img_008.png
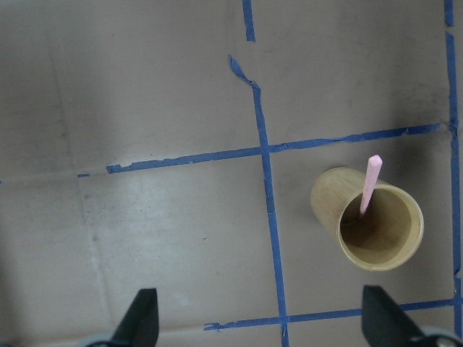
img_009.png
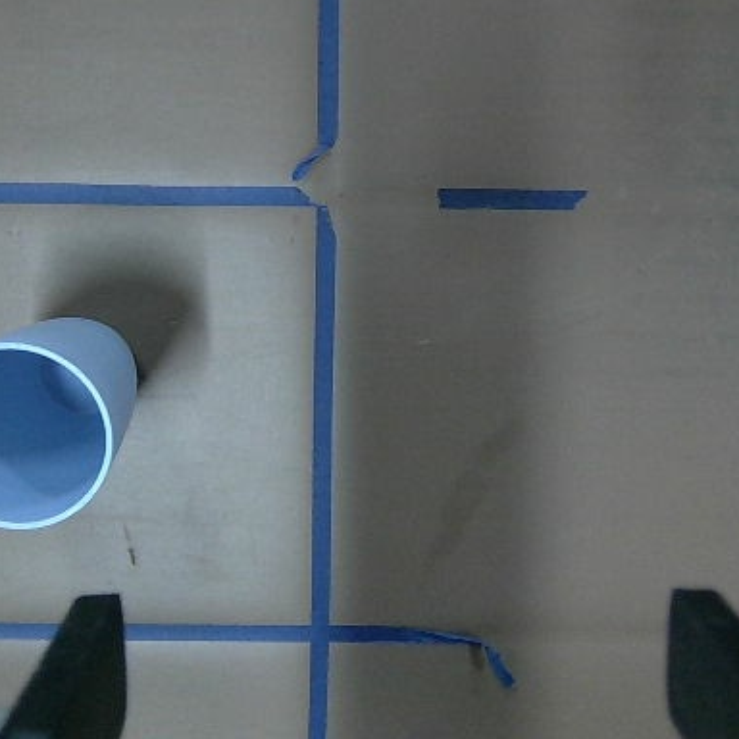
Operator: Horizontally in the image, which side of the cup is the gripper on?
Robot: right
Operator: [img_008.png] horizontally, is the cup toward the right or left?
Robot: right
